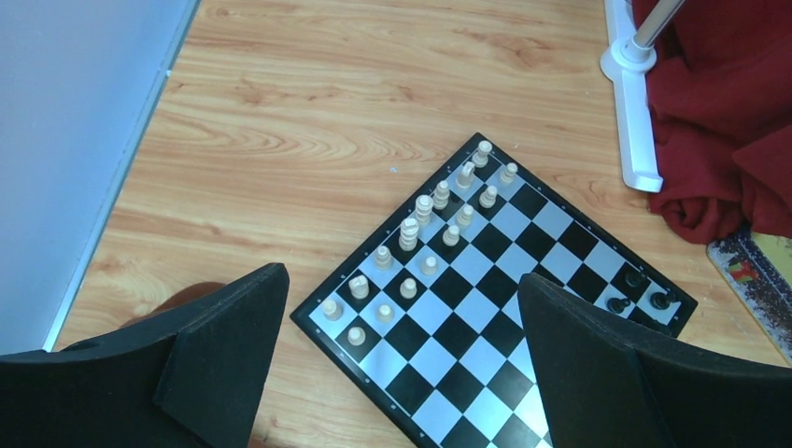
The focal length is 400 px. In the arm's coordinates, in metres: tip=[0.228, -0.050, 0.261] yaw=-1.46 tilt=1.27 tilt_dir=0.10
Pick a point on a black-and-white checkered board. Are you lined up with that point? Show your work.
Black-and-white checkered board: pixel (438, 366)
Going straight down, the gripper lands at: (393, 347)
Offset right in the picture ≈ 0.041 m
Offset up in the picture ≈ -0.016 m
Picture right, in the arm's axes = (cos(yaw), sin(yaw)) = (cos(-1.46), sin(-1.46)) = (0.111, -0.994)
Picture up, in the arm's axes = (-sin(yaw), cos(yaw)) = (0.994, 0.111)
Move = offset right × picture right + offset up × picture up = 0.041 × (0.111, -0.994) + (-0.016) × (0.994, 0.111) = (-0.011, -0.043) m
Goal = tip + move = (0.228, -0.050) + (-0.011, -0.043) = (0.217, -0.093) m
Distance to move = √((-0.011)² + (-0.043)²) = 0.044 m
Lined up (within 0.02 m)? 0.044 ≥ 0.02, so no
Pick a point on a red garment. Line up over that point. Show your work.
Red garment: pixel (718, 79)
Going straight down, the gripper lands at: (393, 347)
Offset right in the picture ≈ 0.322 m
Offset up in the picture ≈ 0.261 m
Picture right, in the arm's axes = (cos(yaw), sin(yaw)) = (cos(-1.46), sin(-1.46)) = (0.111, -0.994)
Picture up, in the arm's axes = (-sin(yaw), cos(yaw)) = (0.994, 0.111)
Move = offset right × picture right + offset up × picture up = 0.322 × (0.111, -0.994) + 0.261 × (0.994, 0.111) = (0.295, -0.291) m
Goal = tip + move = (0.228, -0.050) + (0.295, -0.291) = (0.523, -0.341) m
Distance to move = √(0.295² + (-0.291)²) = 0.414 m
Already lined up (within 0.02 m)? 0.414 ≥ 0.02, so no
